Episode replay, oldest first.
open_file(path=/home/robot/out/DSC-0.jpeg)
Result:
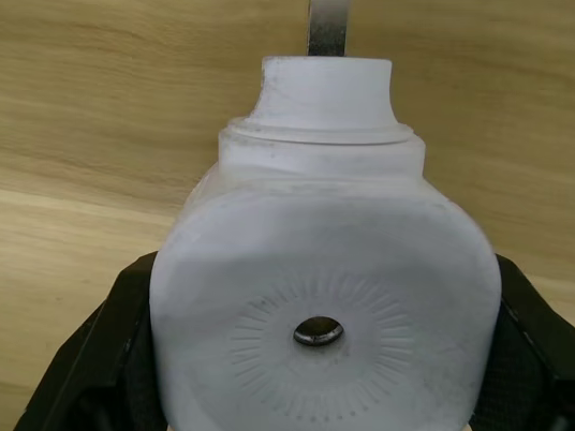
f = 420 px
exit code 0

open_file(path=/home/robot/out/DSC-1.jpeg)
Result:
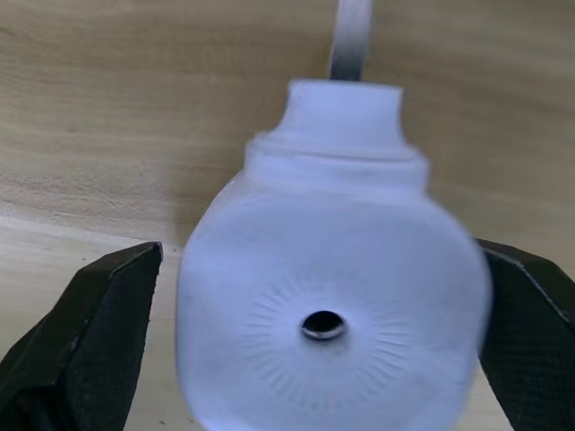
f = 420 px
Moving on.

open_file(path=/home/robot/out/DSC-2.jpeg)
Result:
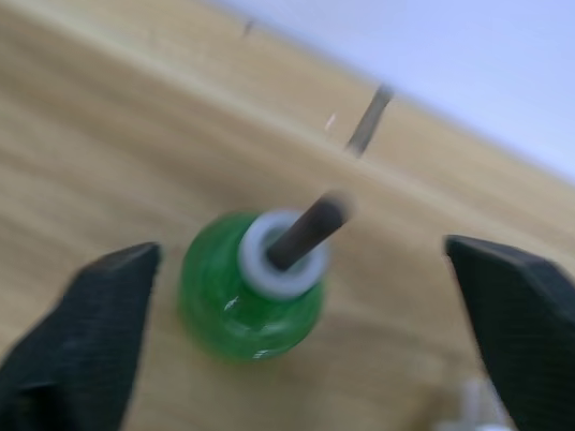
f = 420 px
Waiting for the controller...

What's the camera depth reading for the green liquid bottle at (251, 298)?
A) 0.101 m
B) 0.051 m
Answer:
A) 0.101 m
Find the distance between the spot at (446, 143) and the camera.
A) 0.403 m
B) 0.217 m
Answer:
B) 0.217 m
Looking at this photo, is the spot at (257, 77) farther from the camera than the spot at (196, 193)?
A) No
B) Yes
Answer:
B) Yes
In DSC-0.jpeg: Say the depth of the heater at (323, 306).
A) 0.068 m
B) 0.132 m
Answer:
A) 0.068 m
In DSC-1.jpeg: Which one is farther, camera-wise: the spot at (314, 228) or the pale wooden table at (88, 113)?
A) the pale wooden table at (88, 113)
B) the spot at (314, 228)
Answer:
A) the pale wooden table at (88, 113)
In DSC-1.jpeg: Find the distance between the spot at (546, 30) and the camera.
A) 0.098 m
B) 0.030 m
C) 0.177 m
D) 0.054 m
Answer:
A) 0.098 m
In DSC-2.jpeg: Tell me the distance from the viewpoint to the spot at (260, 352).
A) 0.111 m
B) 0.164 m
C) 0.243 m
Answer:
A) 0.111 m
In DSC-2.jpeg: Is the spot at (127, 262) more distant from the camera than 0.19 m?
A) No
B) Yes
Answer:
A) No
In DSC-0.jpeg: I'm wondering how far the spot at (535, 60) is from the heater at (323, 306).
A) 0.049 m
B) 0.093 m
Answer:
B) 0.093 m
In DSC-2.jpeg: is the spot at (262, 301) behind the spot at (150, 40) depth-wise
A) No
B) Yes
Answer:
A) No
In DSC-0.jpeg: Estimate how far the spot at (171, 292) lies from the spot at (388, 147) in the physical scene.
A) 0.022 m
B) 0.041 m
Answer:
B) 0.041 m
